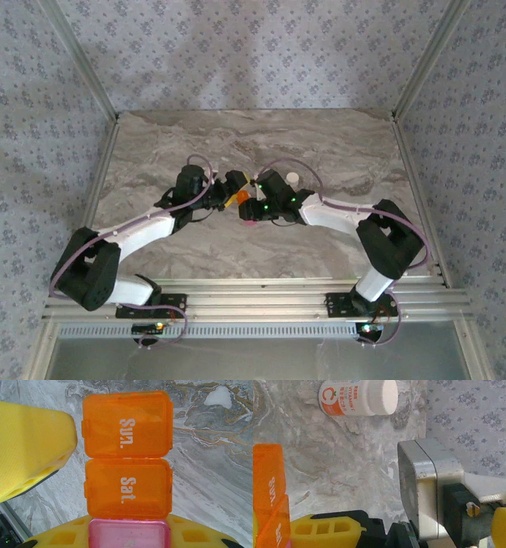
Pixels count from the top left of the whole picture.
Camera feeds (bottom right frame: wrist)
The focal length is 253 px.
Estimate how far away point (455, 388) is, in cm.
72.6
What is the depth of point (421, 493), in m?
0.112
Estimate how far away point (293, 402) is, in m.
0.257
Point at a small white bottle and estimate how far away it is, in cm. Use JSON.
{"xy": [356, 396], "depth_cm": 26.4}
